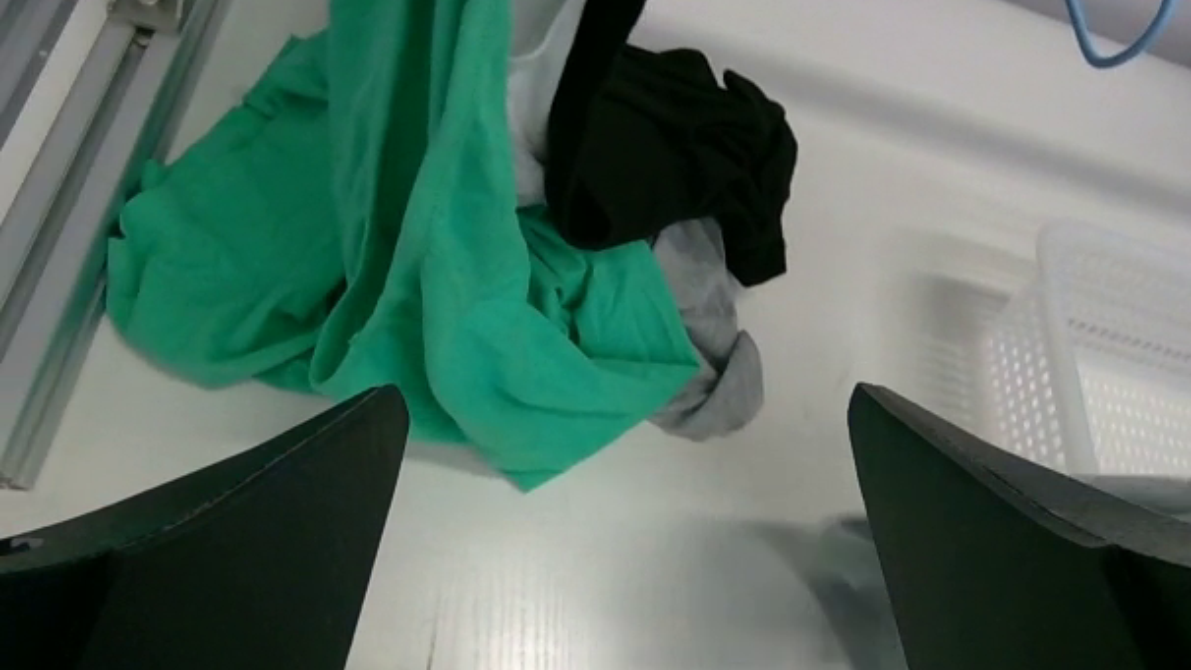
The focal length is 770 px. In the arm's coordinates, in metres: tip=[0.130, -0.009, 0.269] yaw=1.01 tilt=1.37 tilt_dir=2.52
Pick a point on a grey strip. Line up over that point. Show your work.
Grey strip: at (718, 370)
Going straight down, the gripper lands at: (463, 586)
Error right in the picture ≈ 0.132 m
Error up in the picture ≈ 0.124 m
Picture right, in the arm's axes = (cos(yaw), sin(yaw)) = (cos(1.01), sin(1.01)) = (0.532, 0.847)
Picture up, in the arm's axes = (-sin(yaw), cos(yaw)) = (-0.847, 0.532)
Move = error right · picture right + error up · picture up = 0.132 · (0.532, 0.847) + 0.124 · (-0.847, 0.532) = (-0.035, 0.178) m
New position = tip + move = (0.130, -0.009) + (-0.035, 0.178) = (0.095, 0.169) m
Length of the move = √((-0.035)² + 0.178²) = 0.181 m
Lined up to begin with (within 0.02 m)? 0.181 ≥ 0.02, so no
